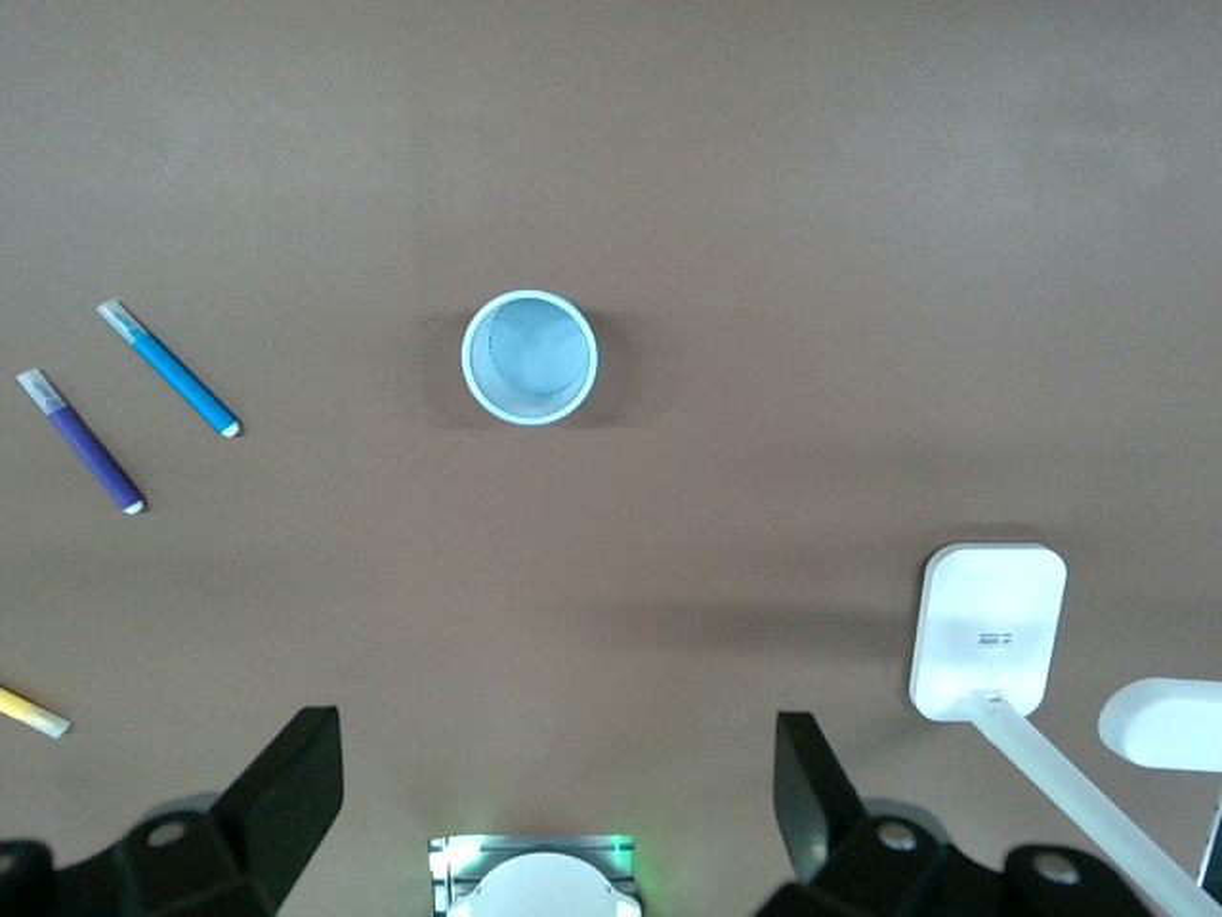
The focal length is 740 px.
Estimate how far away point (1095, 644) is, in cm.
67.0
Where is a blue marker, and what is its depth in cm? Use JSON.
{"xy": [174, 369], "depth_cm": 57.6}
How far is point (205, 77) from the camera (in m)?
0.528
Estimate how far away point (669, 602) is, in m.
0.647
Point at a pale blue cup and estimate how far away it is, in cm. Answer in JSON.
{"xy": [531, 354], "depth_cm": 58.2}
